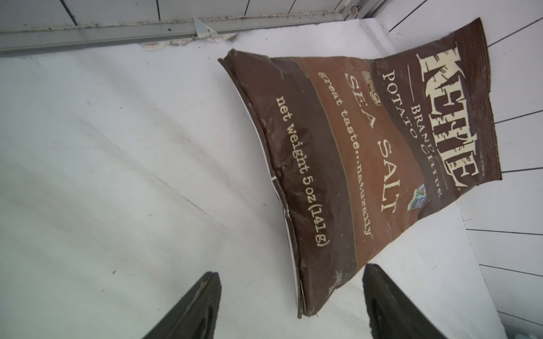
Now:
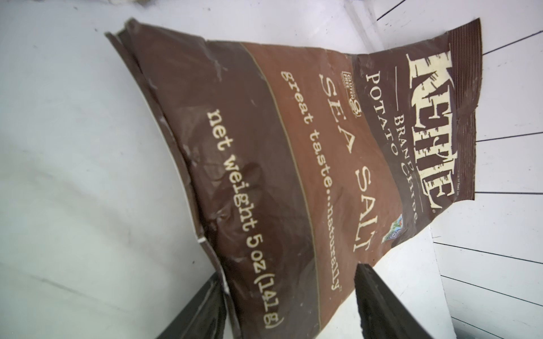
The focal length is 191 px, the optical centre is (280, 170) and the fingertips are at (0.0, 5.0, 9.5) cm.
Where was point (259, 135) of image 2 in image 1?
[309, 109]
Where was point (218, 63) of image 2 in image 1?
[281, 69]
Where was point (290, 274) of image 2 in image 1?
[332, 207]
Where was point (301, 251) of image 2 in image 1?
[339, 192]
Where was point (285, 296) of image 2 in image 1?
[330, 223]
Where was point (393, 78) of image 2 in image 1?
[406, 75]
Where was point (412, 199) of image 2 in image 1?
[434, 175]
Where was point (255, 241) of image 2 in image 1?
[308, 180]
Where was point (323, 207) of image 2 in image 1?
[353, 163]
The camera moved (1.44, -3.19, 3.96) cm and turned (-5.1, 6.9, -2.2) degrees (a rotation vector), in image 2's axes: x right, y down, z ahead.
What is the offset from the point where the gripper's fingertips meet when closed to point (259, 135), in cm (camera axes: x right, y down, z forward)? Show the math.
Match in image 1: (309, 109)
Lens distortion: small, but non-square pixels can throw off triangulation
Estimated depth ≈ 7.7 cm
Right of the camera = (x - centre x) · depth / focal length = (259 - 280) · 7.7 / 191 = -0.8 cm
Down from the camera = (y - centre y) · depth / focal length = (135 - 170) · 7.7 / 191 = -1.4 cm
Offset = (right, down, depth) - fingertips = (-0.8, -1.4, 7.7) - (0.0, 5.0, 9.5) = (-0.8, -6.4, -1.8) cm
Would the fingertips close on that exact spot? no
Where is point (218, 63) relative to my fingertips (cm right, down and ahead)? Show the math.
Match in image 1: (281, 69)
Lens distortion: small
Corrected for the turn = (281, 69) rotated by (5.1, -6.9, 2.2) degrees = (262, 45)
Shift in x = 262 - 218 = 44 px
Pixels from centre = 262 - 280 = -18 px
Depth = (focal length · move right - pixels from centre · move ahead) / shift = (191 · 1.44 - (-18) · 3.96) / 44 = (275.04 - (-71.28)) / 44 = 346.32 / 44 = 7.9 cm
Right of the camera ≈ -2.6 cm
Down from the camera ≈ -4.1 cm
Offset = (right, down, depth) - fingertips = (-2.6, -4.1, 7.9) - (0.0, 5.0, 9.5) = (-2.6, -9.1, -1.6) cm
Would the fingertips close on that exact spot? no
